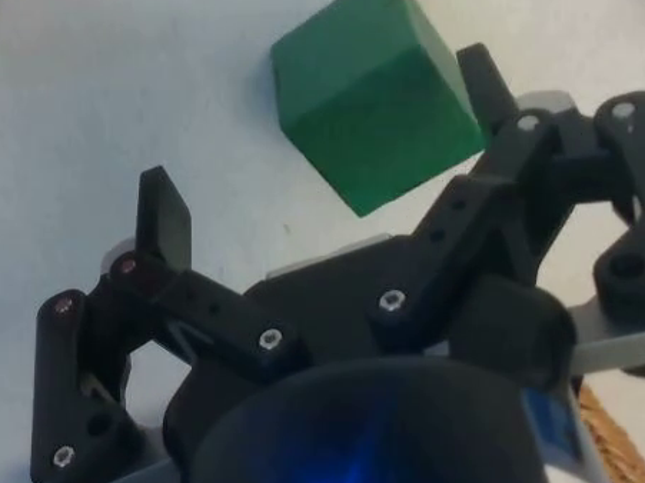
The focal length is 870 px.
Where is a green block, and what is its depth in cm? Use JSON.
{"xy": [378, 89], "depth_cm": 25.7}
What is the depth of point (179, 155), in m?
0.340
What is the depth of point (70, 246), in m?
0.374
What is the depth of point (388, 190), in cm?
28.3
